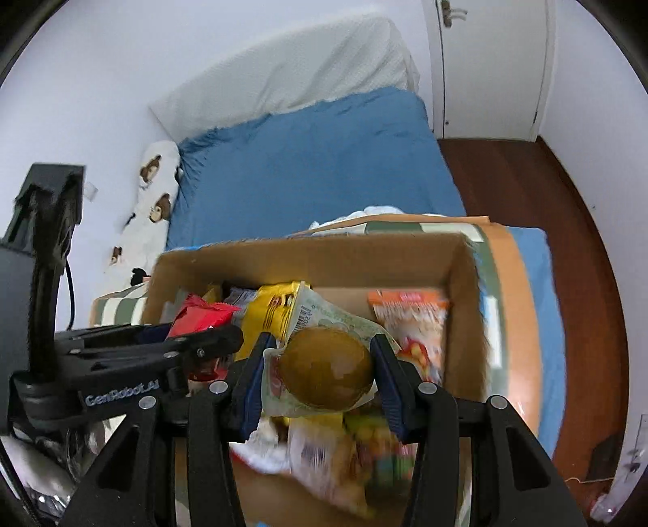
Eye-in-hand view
d_depth(the surface at x=191, y=178, the round brown cake at x=324, y=369) - 99.0 cm
z offset the surface at x=471, y=126 from the surface at x=348, y=428 - 100.8 cm
the surface at x=207, y=267 observed depth - 26.7 cm
the surface at x=250, y=399 camera distance - 7.3 cm
